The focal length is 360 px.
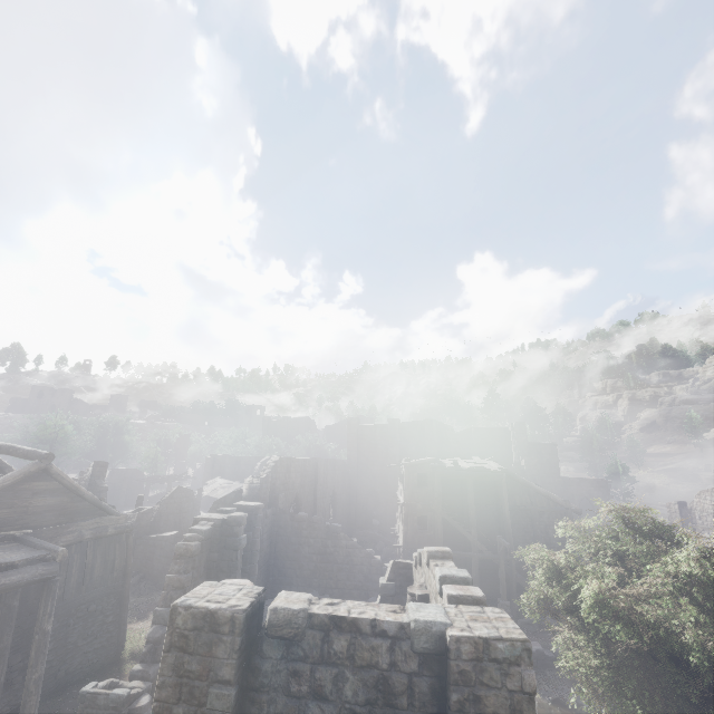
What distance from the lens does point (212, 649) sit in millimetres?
5883

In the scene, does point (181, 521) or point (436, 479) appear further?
point (181, 521)

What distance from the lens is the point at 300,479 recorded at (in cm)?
2948

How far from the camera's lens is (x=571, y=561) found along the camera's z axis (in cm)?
1047

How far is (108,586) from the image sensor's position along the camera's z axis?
15.8m

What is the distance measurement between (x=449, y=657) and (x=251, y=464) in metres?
44.0

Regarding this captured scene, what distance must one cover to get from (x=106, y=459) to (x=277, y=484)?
179 ft

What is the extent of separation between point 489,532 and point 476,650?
23.0 metres

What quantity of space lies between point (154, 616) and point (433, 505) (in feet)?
56.5

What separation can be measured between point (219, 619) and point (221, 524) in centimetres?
1111

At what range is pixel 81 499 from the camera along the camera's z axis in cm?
1519

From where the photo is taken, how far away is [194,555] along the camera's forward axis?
553 inches

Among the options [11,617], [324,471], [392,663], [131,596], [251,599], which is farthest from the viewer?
[324,471]

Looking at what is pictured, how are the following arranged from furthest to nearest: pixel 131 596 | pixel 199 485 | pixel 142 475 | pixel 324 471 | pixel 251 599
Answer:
pixel 199 485 → pixel 142 475 → pixel 324 471 → pixel 131 596 → pixel 251 599

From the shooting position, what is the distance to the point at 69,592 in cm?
1435

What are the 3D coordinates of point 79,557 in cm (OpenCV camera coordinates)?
(-1153, 833, 1484)

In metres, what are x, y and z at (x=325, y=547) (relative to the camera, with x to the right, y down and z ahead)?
(-2.13, 12.74, 23.91)

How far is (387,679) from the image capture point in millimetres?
5875

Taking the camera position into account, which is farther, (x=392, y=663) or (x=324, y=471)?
(x=324, y=471)

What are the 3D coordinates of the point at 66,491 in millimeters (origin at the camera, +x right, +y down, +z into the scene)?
(-11874, 5493, 14586)

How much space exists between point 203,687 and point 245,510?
49.7 feet

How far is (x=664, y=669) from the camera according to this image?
959 centimetres

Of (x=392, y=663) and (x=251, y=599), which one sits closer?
(x=392, y=663)
